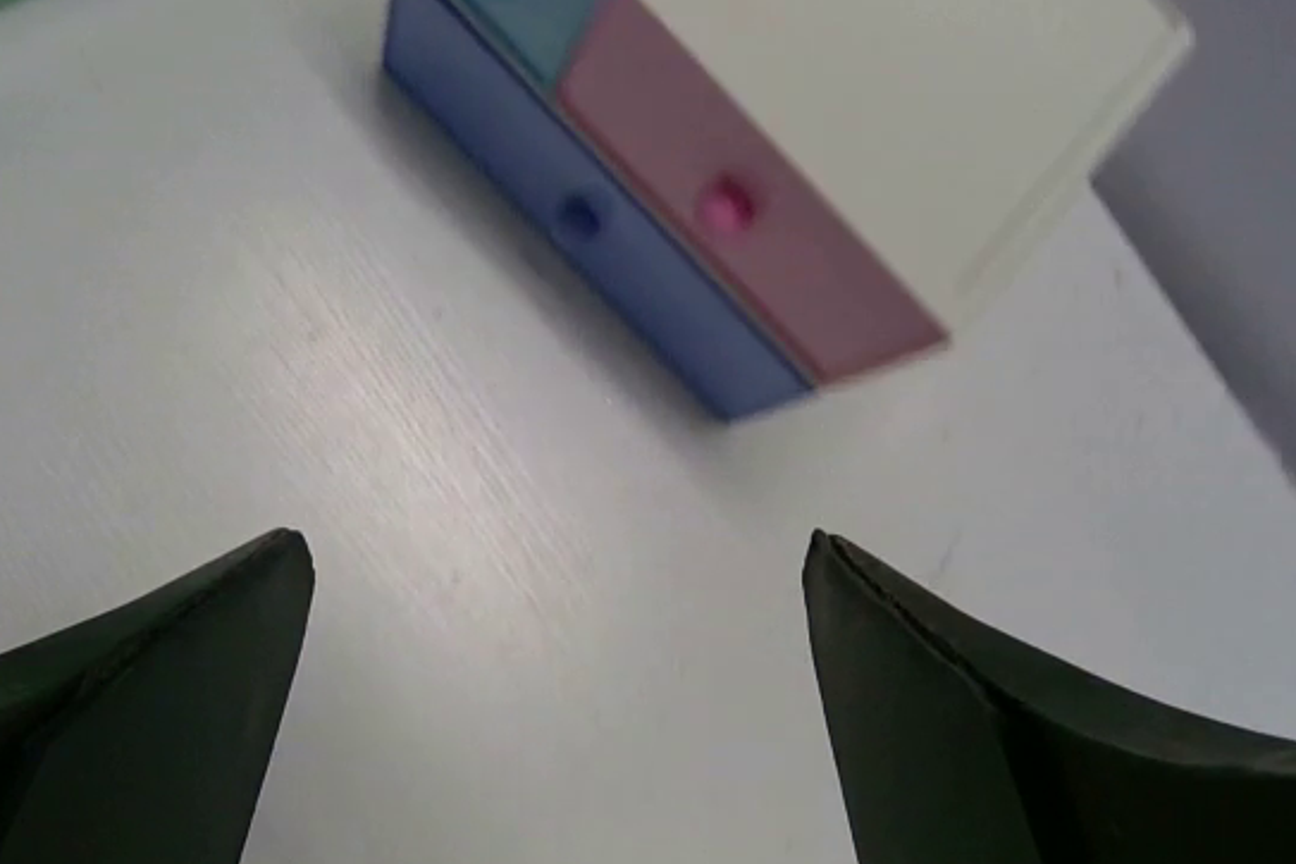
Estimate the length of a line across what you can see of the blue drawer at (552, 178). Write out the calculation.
Actual span ≈ 22.2 cm
Edge pixels: (391, 9), (769, 407)
Span in the image = √((769 − 391)² + (407 − 9)²) = 549 px
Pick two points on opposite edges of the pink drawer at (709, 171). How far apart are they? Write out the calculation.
Actual span ≈ 14.7 cm
Edge pixels: (585, 36), (884, 361)
Span in the image = √((884 − 585)² + (361 − 36)²) = 442 px
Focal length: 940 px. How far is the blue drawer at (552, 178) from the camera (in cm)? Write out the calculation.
Depth = focal length × actual span / span in the image = 940 × 22.2 / 549 = 38.0 cm
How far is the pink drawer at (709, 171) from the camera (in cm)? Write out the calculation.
Depth = focal length × actual span / span in the image = 940 × 14.7 / 442 = 31.3 cm
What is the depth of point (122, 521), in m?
0.353
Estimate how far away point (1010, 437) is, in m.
0.486
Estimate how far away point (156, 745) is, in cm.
9.8
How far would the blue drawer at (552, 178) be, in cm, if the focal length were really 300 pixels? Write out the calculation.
Depth = focal length × actual span / span in the image = 300 × 22.2 / 549 = 12.1 cm
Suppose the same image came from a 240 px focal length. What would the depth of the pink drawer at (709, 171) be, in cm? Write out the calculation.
Depth = focal length × actual span / span in the image = 240 × 14.7 / 442 = 8.0 cm
